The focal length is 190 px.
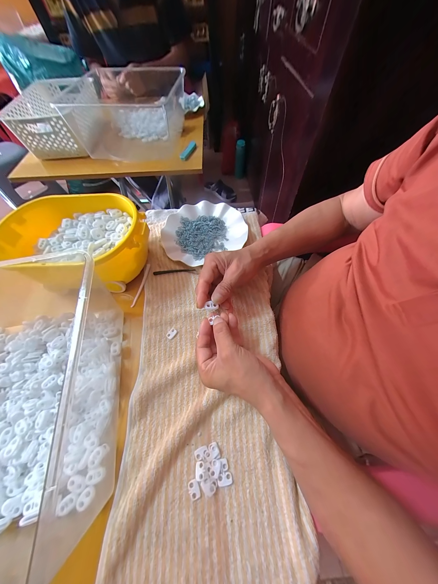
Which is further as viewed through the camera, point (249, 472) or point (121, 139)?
point (121, 139)

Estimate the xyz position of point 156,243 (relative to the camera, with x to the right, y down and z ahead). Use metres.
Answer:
(-0.140, -0.109, 0.426)

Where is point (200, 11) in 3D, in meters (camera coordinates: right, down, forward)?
(-0.113, -1.693, 1.147)

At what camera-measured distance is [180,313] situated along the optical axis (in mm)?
347

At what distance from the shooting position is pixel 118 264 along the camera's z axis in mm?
311

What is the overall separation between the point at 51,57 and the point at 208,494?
158.6 cm

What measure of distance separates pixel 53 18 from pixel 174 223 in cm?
144.3

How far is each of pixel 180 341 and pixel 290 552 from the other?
0.900 ft

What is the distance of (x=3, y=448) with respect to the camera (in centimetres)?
24.5

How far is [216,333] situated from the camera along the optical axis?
254mm

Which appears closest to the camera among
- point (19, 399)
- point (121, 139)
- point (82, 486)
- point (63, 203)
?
point (82, 486)

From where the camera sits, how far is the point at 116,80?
731 millimetres

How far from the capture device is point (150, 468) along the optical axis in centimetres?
23.8

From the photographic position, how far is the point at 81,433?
254 millimetres

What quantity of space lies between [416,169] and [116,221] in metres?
0.44

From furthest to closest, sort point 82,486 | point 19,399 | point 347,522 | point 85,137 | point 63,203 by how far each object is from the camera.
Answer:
point 85,137 → point 63,203 → point 19,399 → point 82,486 → point 347,522

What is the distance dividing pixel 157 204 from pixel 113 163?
0.47m

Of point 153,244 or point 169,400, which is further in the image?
point 153,244

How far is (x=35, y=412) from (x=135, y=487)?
172 mm

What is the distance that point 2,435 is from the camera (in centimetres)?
25.3

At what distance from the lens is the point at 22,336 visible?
0.31 meters

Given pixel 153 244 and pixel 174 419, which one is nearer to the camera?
pixel 174 419

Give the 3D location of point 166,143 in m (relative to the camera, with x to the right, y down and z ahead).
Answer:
(-0.188, -0.528, 0.676)
